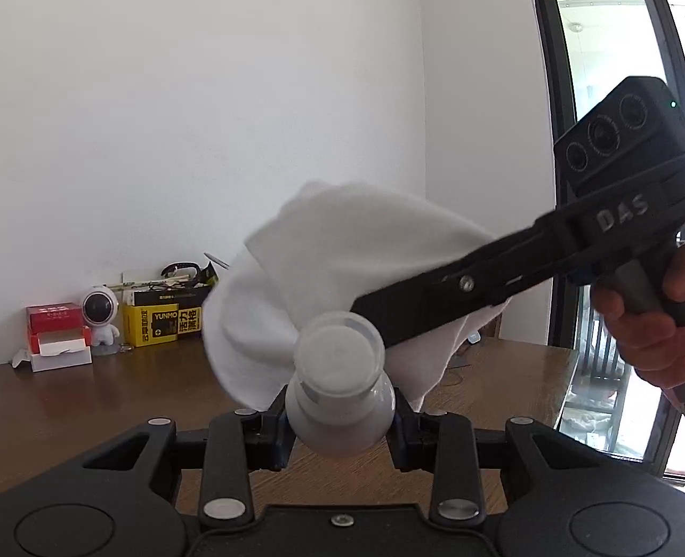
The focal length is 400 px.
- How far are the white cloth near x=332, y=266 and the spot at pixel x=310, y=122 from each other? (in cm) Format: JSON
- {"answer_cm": 110.1}
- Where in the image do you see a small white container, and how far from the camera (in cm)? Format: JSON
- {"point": [340, 405], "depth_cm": 8.6}
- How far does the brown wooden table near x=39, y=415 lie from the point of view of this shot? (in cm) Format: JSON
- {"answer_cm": 36.9}
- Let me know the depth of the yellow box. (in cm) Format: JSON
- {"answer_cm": 75.0}
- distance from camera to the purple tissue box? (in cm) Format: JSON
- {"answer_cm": null}
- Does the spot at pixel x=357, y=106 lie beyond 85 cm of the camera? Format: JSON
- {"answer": true}
